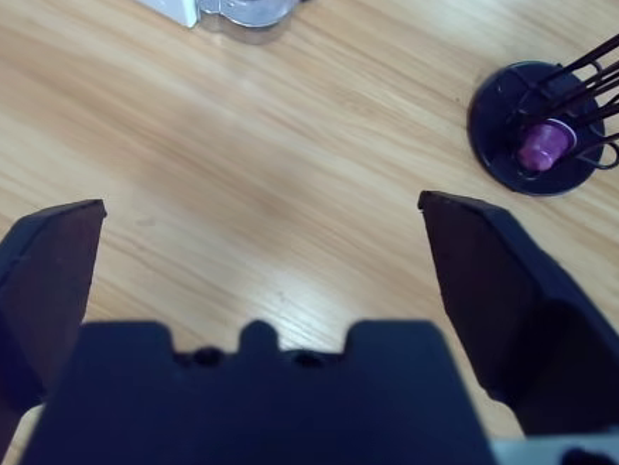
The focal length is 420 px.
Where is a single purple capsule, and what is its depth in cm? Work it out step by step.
Position in the image: (541, 140)
Edges: (531, 129), (558, 160)
Span in pixels = √((558 - 531)² + (160 - 129)²) = 41 px
Actual span ≈ 2.9 cm
Depth = focal length × actual span / span in pixels = 420 × 2.9 / 41 = 29.7 cm
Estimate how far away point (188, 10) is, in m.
0.313
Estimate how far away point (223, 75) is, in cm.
33.6
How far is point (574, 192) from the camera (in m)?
0.338
